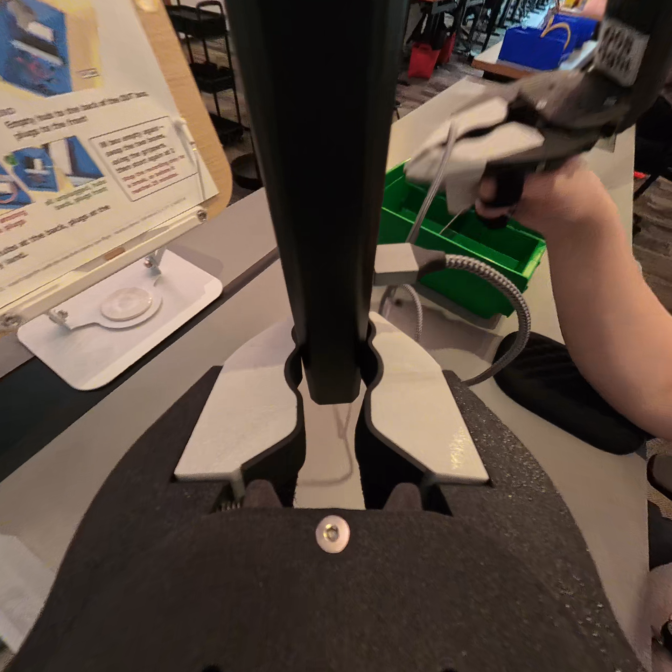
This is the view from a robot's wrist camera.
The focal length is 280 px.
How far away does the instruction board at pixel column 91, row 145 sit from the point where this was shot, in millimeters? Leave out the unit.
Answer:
244
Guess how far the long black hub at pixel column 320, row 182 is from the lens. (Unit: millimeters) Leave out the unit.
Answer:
50
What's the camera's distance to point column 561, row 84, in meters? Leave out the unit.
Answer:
0.212
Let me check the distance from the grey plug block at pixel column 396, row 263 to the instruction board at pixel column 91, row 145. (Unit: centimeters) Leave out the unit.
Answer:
29.7
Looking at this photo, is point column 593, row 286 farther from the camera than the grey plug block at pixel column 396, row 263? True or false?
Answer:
True
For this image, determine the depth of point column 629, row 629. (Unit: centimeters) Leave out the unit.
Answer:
25.3
